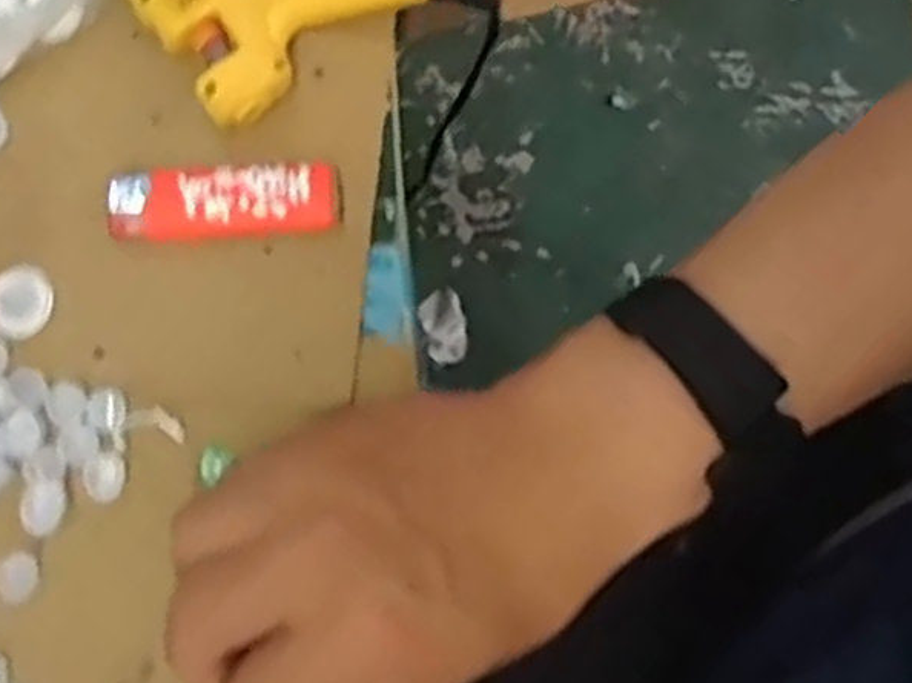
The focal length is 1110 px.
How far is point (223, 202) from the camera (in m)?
0.396
